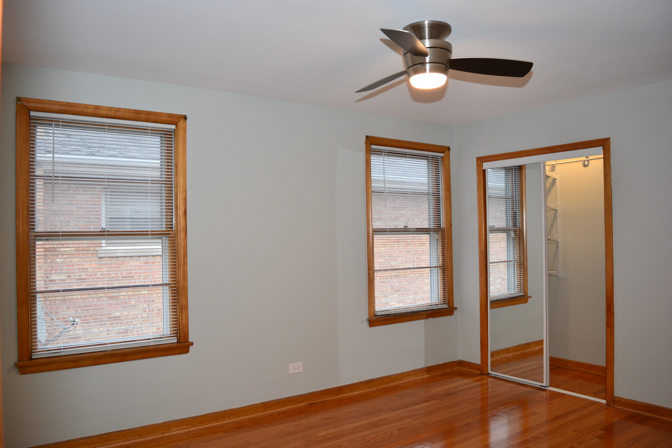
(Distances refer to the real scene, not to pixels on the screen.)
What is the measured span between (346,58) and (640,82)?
7.93 feet

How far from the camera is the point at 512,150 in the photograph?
15.5 ft

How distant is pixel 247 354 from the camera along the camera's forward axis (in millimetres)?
3826

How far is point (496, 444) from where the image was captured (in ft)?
10.7

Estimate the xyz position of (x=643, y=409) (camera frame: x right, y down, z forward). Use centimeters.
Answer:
(247, 149, 375)

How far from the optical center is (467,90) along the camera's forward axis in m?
3.88

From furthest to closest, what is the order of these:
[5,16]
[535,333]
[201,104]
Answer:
[535,333], [201,104], [5,16]

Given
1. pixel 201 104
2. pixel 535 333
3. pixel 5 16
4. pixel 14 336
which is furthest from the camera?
pixel 535 333

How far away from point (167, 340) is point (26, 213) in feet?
4.29

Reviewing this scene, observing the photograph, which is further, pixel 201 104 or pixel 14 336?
pixel 201 104

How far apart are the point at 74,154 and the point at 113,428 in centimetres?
196

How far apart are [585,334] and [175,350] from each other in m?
3.62

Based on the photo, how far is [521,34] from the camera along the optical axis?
2.80m

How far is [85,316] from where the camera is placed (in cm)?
329

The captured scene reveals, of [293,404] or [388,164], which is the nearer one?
[293,404]

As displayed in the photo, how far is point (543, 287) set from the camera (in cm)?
443

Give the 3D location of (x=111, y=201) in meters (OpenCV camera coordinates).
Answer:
(-1.64, -0.17, 3.42)

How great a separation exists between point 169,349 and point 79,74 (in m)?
2.07

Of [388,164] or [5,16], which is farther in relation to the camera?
[388,164]

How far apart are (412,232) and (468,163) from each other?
1016 millimetres

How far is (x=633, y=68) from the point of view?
3404 millimetres

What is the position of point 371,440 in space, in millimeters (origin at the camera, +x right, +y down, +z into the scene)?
(254, 1561, 3363)

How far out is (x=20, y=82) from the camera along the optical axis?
10.2ft
